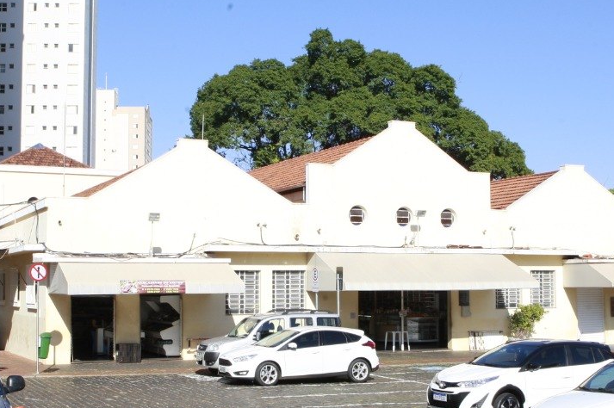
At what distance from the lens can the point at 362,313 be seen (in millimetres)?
34574

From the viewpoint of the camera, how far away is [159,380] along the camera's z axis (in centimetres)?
2451

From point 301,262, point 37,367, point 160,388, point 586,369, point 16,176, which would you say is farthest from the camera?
point 16,176

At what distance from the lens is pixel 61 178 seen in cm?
4612

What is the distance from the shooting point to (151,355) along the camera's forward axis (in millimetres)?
30810

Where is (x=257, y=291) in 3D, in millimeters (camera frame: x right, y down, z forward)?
(-1648, 2888, 31584)

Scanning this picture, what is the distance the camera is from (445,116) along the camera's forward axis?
2203 inches

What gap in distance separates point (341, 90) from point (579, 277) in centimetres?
2383

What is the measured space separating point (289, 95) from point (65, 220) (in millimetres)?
29014

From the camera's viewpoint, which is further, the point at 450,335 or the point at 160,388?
the point at 450,335

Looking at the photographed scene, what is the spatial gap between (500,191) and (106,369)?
1899 centimetres

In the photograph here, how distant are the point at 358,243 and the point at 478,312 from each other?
5.50 metres

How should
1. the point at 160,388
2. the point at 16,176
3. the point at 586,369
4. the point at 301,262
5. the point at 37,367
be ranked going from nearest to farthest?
the point at 586,369
the point at 160,388
the point at 37,367
the point at 301,262
the point at 16,176

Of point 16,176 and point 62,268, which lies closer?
point 62,268

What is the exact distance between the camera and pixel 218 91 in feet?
185

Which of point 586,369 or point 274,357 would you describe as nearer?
point 586,369

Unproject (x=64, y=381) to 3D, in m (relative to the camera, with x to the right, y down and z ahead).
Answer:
(-6.19, 4.53, 24.40)

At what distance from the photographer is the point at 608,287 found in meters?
36.1

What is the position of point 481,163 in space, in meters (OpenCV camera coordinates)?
(9.97, -2.28, 54.39)

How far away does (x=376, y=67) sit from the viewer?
5585 cm

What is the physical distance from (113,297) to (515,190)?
16.8 m

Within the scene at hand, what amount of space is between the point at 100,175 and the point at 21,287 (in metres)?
17.0

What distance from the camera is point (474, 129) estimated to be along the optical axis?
180ft
